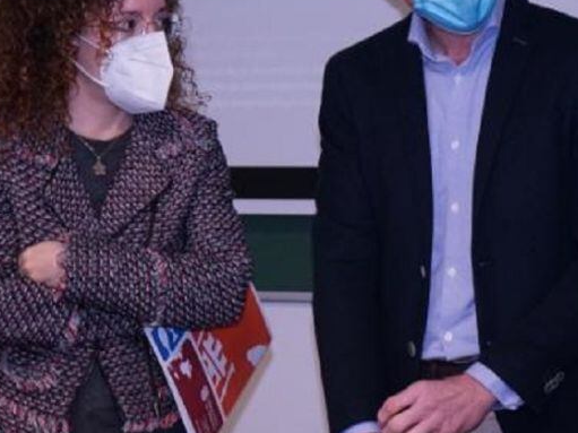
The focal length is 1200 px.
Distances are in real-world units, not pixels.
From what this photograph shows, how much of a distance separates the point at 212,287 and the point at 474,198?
0.46 meters

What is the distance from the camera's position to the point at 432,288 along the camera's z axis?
199 centimetres

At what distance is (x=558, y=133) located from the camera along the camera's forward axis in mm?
1916

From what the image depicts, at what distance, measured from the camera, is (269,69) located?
325cm

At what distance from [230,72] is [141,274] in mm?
1423

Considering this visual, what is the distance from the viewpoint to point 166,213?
6.74 feet

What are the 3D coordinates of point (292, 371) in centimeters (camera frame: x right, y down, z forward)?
(1, 44, 345)

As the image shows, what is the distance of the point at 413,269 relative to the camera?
1968 millimetres

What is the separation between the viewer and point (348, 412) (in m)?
1.95

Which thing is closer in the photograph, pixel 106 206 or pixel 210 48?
pixel 106 206

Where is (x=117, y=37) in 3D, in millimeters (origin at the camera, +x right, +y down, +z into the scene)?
(-293, -306, 2077)

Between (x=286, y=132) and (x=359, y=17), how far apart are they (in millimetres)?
368

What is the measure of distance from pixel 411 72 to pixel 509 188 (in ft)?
0.91

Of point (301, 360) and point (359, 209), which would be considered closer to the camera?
point (359, 209)

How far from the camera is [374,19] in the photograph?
315 cm

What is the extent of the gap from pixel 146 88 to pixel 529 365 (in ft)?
2.58

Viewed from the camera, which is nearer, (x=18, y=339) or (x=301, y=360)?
(x=18, y=339)

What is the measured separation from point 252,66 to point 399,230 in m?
1.38

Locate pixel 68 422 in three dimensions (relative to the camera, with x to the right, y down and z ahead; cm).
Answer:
(-35, 32, 195)

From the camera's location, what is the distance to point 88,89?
211cm

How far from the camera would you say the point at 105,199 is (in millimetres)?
2024
